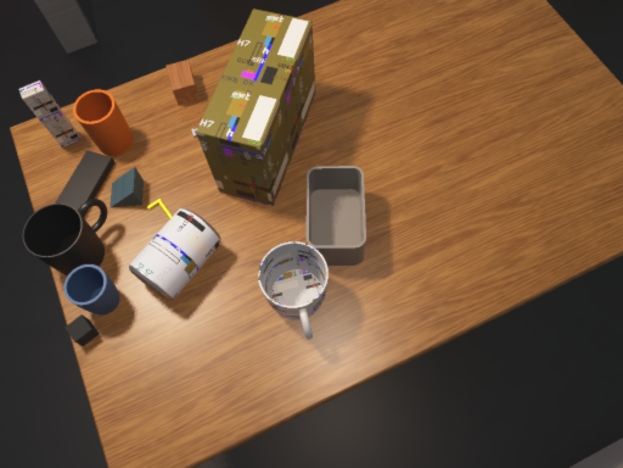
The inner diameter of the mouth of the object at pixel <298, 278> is 8.4 cm.
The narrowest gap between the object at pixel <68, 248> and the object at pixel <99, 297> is 1.6 cm.
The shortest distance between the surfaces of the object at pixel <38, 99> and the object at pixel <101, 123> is 2.7 cm.
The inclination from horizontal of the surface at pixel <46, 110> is 90 degrees.
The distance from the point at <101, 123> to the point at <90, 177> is 9.1 cm.
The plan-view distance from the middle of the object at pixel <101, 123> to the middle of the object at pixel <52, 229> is 19.7 cm.
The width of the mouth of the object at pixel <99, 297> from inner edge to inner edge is 4.8 cm.
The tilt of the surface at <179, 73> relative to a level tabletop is 0 degrees.
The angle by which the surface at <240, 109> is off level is 0 degrees.
